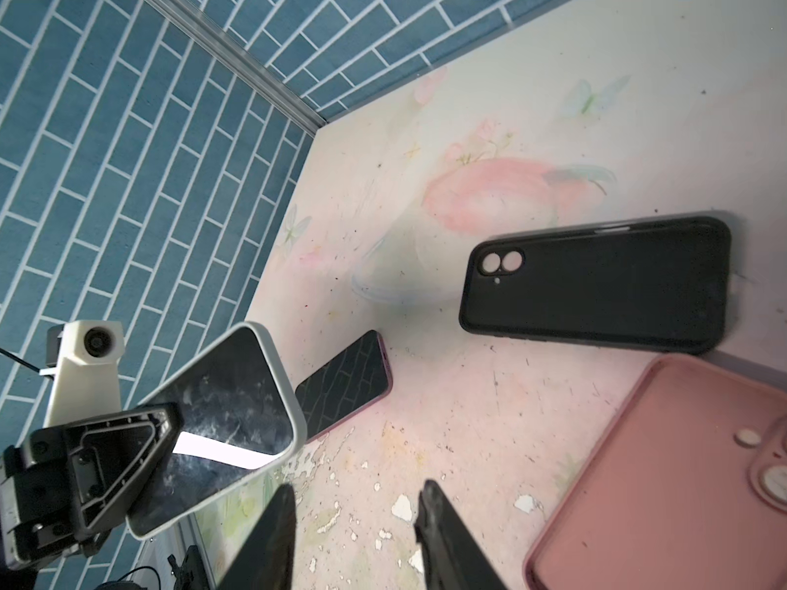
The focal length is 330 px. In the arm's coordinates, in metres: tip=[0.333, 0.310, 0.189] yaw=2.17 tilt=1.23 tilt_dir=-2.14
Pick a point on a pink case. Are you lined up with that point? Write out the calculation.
Pink case: at (666, 517)
Where the gripper would land, going straight down: (568, 519)
Gap right in the picture: about 0.045 m
Gap up in the picture: about -0.001 m
Picture right, in the arm's axes = (cos(yaw), sin(yaw)) = (cos(2.17), sin(2.17)) = (-0.564, 0.826)
Picture up, in the arm's axes = (-sin(yaw), cos(yaw)) = (-0.826, -0.564)
Move = gap right * picture right + gap up * picture up = 0.045 * (-0.564, 0.826) + (-0.001) * (-0.826, -0.564) = (-0.025, 0.038) m
New position = tip + move = (0.333, 0.310) + (-0.025, 0.038) = (0.308, 0.348) m
Length of the move = sqrt((-0.025)^2 + 0.038^2) = 0.045 m
Lined up (within 0.02 m)? 0.045 >= 0.02, so no
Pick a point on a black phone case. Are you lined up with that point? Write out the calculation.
Black phone case: at (627, 285)
Where the gripper would land, going straight down: (568, 519)
Gap right in the picture: about 0.075 m
Gap up in the picture: about 0.113 m
Picture right, in the arm's axes = (cos(yaw), sin(yaw)) = (cos(2.17), sin(2.17)) = (-0.564, 0.826)
Picture up, in the arm's axes = (-sin(yaw), cos(yaw)) = (-0.826, -0.564)
Move = gap right * picture right + gap up * picture up = 0.075 * (-0.564, 0.826) + 0.113 * (-0.826, -0.564) = (-0.136, -0.002) m
New position = tip + move = (0.333, 0.310) + (-0.136, -0.002) = (0.197, 0.308) m
Length of the move = sqrt((-0.136)^2 + (-0.002)^2) = 0.136 m
Lined up (within 0.02 m)? 0.136 >= 0.02, so no
